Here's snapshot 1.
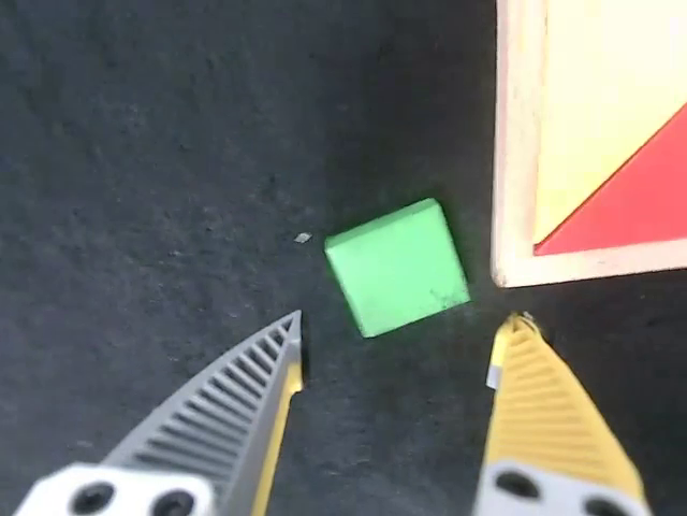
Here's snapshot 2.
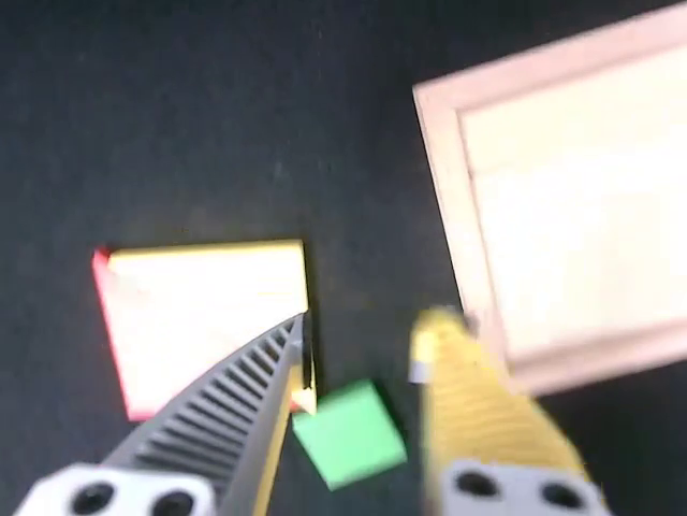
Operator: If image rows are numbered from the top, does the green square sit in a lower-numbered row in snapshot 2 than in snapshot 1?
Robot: no
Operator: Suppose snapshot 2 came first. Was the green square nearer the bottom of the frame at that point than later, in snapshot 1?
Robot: yes
